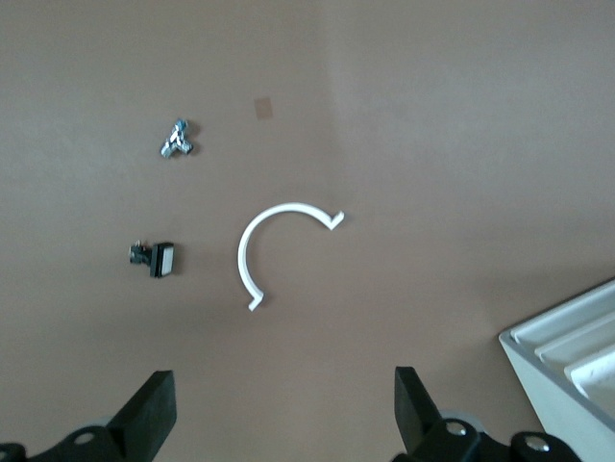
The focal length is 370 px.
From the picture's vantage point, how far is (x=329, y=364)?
0.589 meters

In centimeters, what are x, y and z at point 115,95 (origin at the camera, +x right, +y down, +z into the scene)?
(-28.2, -20.2, 53.5)

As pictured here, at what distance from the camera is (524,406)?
1.950 ft

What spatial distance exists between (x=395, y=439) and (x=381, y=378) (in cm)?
11.0

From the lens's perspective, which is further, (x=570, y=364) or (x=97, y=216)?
(x=97, y=216)

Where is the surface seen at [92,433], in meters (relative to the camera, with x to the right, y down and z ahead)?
(-0.062, 0.057, 0.106)

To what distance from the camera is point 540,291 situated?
568 mm

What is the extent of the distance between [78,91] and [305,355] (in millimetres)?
518

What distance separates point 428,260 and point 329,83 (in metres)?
0.298

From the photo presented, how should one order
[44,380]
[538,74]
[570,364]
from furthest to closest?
[44,380] → [538,74] → [570,364]

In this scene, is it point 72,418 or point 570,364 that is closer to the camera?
point 570,364

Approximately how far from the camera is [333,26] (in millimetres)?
519

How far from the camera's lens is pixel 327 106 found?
21.01 inches

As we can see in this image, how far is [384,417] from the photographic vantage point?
600 mm

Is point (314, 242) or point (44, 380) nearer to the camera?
point (314, 242)

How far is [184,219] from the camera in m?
0.560

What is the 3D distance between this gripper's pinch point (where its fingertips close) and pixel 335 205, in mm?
407

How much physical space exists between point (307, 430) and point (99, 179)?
1.677ft

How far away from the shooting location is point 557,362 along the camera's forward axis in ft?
1.600

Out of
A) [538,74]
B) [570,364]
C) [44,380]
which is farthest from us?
[44,380]

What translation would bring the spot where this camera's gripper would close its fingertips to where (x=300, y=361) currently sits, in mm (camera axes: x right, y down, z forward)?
(-6, 137, 425)

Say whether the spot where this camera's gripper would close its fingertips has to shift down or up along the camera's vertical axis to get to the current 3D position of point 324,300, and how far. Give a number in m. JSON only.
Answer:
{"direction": "down", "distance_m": 0.039}

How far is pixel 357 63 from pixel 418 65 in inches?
3.38

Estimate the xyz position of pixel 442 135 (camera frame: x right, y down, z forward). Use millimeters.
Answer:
(191, -145, 537)

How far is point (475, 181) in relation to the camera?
54.6 centimetres

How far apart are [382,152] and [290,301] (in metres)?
0.263

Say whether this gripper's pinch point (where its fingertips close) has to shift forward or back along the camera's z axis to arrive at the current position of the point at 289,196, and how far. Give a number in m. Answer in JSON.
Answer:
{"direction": "forward", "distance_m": 0.388}
